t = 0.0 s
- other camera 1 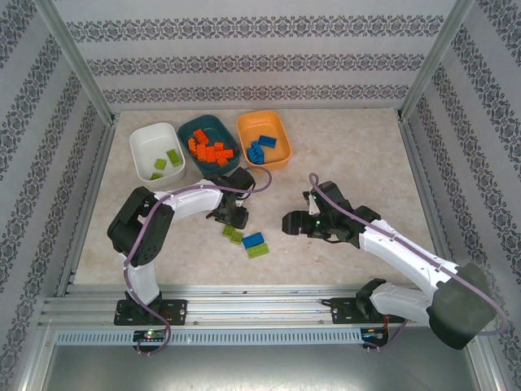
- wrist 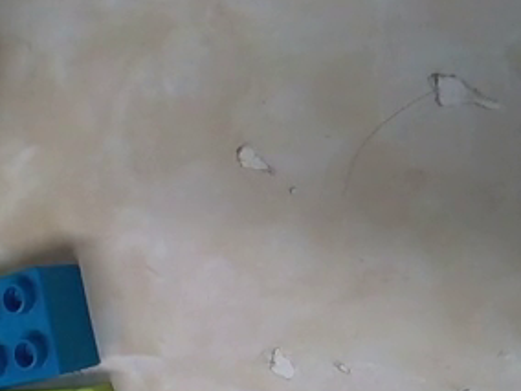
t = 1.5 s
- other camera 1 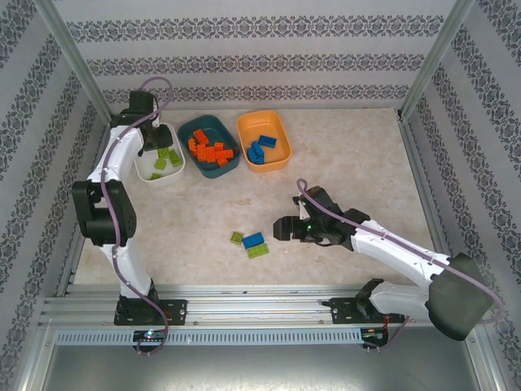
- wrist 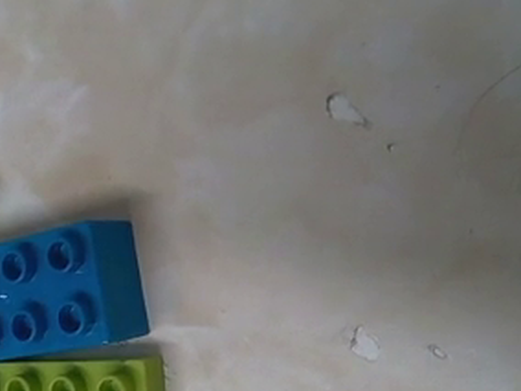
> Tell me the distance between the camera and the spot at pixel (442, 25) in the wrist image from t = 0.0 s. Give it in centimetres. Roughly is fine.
Approximately 18 centimetres
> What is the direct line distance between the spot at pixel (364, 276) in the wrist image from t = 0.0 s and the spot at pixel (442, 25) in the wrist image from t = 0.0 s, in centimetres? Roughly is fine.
Approximately 6 centimetres
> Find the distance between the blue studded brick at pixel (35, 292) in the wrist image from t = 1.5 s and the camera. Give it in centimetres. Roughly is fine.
Approximately 18 centimetres
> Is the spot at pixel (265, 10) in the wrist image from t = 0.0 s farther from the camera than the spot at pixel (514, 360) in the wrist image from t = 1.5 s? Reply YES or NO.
YES
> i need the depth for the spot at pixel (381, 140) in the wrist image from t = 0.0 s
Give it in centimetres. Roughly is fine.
Approximately 18 centimetres
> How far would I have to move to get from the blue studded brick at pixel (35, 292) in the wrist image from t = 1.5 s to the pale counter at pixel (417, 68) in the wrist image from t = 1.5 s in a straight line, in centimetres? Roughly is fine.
Approximately 11 centimetres
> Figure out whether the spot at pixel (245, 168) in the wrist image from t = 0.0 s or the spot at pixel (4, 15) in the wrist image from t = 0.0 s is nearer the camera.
The spot at pixel (245, 168) in the wrist image from t = 0.0 s
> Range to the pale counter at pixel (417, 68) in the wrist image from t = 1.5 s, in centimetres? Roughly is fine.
Approximately 17 centimetres
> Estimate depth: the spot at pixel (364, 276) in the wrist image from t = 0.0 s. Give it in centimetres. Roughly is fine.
Approximately 18 centimetres
